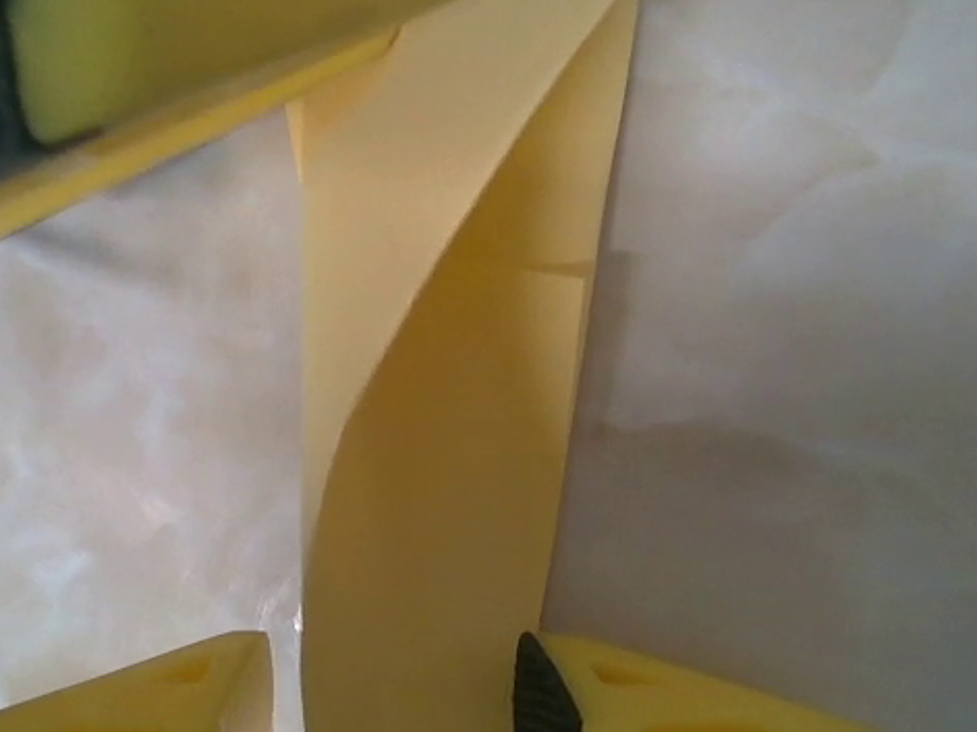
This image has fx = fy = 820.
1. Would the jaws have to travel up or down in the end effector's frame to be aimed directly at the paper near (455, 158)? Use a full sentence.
To aim directly at the paper near (455, 158), the end effector must shift, in its own frame, up.
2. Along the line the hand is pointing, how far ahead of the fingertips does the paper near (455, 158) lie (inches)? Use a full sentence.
Along the gripper's pointing direction, the paper near (455, 158) lies ahead of the fingertips by 1.2 inches.
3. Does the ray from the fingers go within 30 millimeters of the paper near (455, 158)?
No
